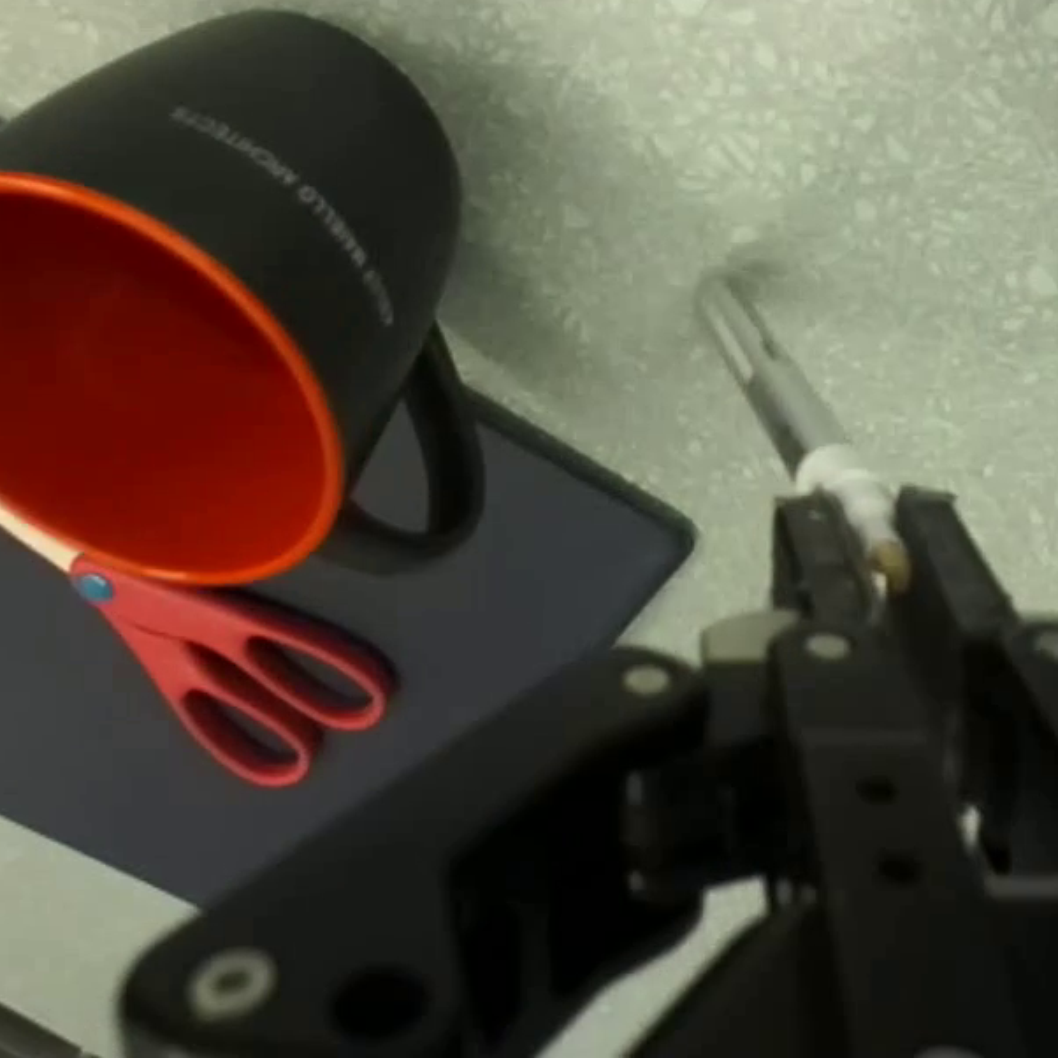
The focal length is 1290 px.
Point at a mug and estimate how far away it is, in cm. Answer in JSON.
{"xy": [153, 282], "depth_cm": 28.0}
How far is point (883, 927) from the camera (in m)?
0.08
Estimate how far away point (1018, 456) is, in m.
0.29
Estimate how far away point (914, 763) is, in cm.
10.1
